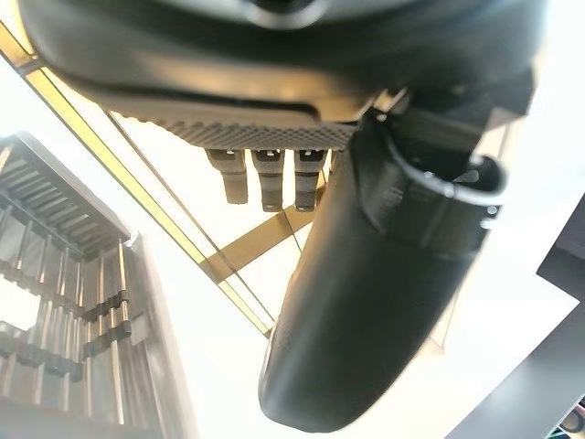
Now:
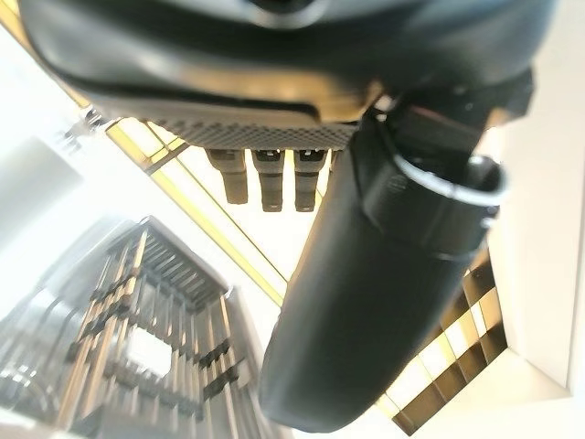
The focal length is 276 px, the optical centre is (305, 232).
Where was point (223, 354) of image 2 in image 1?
[114, 308]
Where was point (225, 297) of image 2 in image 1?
[125, 245]
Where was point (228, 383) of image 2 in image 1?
[117, 339]
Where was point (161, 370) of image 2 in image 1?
[23, 324]
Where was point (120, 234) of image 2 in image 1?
out of view
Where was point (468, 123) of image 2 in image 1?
on the gripper
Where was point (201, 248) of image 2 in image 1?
[96, 183]
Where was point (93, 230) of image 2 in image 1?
out of view
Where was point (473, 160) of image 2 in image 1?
on the gripper
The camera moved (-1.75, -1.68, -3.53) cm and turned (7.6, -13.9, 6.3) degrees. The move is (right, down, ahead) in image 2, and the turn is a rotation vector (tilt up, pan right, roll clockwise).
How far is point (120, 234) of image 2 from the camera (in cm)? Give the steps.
In image 1: out of view, so can't triangulate
Estimated depth ≈ 51.3 cm
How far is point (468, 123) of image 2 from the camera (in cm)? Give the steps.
In image 1: it moves with the camera, so can't triangulate
Estimated depth ≈ 5.2 cm
